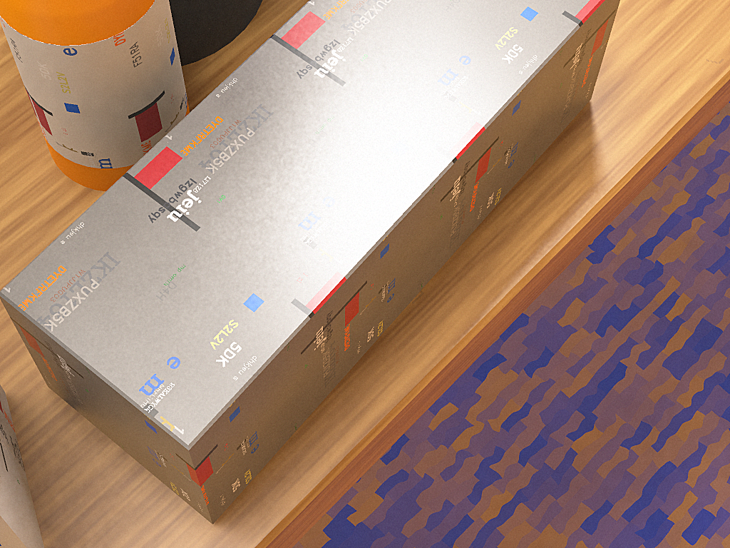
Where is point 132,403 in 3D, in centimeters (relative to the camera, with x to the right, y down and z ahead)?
(-6.0, 3.3, 32.6)

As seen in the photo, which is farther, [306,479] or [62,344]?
[306,479]

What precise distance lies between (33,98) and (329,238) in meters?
0.116

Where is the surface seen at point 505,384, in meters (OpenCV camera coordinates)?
(0.125, 0.098, 1.123)

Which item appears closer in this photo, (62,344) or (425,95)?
(62,344)

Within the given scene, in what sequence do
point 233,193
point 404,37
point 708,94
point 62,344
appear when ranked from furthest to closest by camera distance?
point 708,94 → point 404,37 → point 233,193 → point 62,344

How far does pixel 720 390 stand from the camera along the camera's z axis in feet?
3.686

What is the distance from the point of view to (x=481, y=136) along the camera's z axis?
367 millimetres

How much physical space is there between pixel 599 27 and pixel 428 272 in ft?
0.311

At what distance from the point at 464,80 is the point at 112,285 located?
0.118 metres

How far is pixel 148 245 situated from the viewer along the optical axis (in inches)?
13.64

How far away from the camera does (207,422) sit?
32.3cm

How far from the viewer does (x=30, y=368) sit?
1.318ft

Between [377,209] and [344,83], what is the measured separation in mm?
44

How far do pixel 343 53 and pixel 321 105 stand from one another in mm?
20

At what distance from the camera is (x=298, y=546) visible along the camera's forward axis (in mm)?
1054

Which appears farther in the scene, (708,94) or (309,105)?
(708,94)

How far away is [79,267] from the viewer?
343 millimetres

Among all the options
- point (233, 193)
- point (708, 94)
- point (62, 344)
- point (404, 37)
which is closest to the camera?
point (62, 344)

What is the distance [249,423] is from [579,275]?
0.859 m

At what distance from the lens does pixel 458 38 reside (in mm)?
380

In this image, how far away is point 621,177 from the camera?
438 mm

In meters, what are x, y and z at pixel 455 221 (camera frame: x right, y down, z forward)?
(0.028, -0.016, 0.399)
